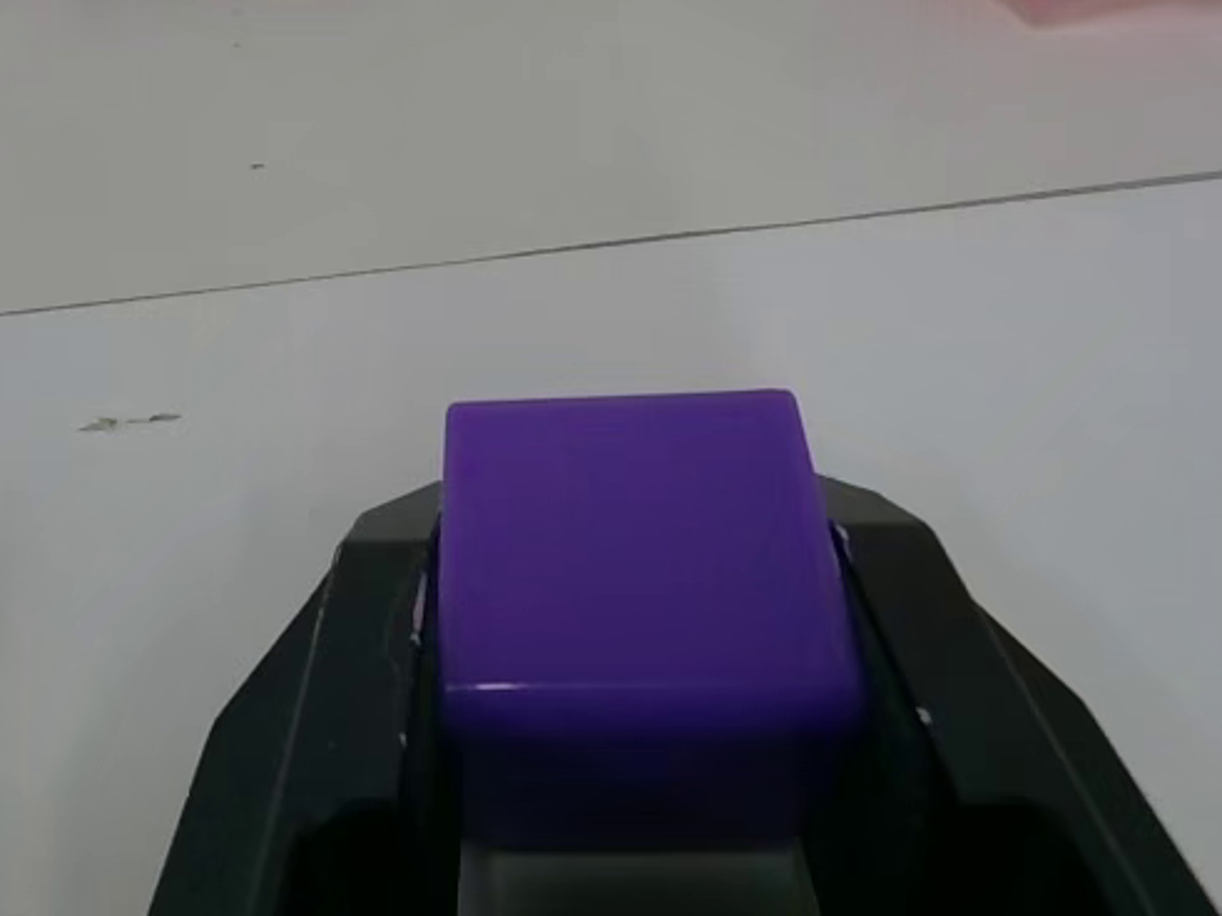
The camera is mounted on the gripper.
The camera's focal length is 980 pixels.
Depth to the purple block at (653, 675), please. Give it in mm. 64 millimetres
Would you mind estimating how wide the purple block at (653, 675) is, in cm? 2.8 centimetres
